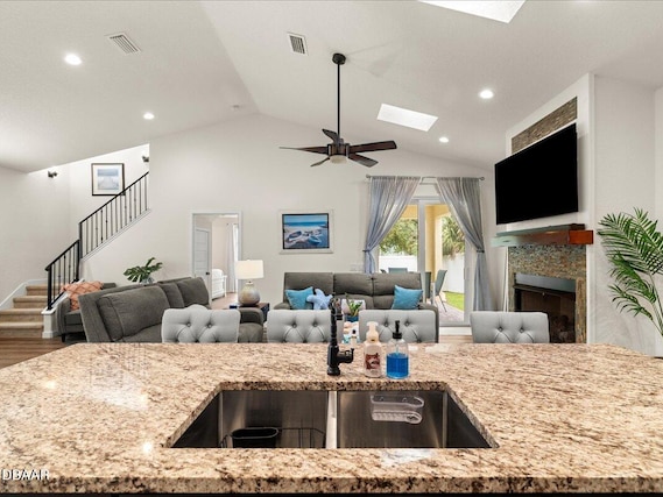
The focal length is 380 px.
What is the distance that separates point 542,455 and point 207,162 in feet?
22.4

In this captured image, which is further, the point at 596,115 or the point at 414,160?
the point at 414,160

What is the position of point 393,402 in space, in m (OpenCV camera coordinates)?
(0.21, 0.53, 1.31)

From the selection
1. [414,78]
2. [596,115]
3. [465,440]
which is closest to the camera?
[465,440]

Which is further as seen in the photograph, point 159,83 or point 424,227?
point 424,227

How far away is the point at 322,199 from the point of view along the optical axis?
21.9 feet

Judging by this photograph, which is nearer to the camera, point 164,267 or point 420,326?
point 420,326

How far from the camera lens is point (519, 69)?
3.43 meters

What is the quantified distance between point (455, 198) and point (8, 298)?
7.78 m

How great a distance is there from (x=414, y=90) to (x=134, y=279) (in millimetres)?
5343

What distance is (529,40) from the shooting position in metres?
2.98

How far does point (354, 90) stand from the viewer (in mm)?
4742

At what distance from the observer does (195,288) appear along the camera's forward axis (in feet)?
17.5

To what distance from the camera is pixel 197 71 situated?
490cm

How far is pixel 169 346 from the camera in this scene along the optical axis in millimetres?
1763

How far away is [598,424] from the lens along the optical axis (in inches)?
37.2

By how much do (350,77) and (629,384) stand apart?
13.4 ft

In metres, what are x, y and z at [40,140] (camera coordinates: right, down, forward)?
(-4.29, -1.59, 5.57)

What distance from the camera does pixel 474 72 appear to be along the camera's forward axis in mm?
3607

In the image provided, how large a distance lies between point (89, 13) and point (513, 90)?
4067mm

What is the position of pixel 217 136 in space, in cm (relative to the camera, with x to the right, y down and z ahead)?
(-204, -200, 680)

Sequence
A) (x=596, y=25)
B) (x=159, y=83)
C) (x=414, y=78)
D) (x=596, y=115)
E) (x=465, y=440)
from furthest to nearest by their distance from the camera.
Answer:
(x=159, y=83) → (x=414, y=78) → (x=596, y=115) → (x=596, y=25) → (x=465, y=440)

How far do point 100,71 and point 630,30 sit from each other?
16.6 feet
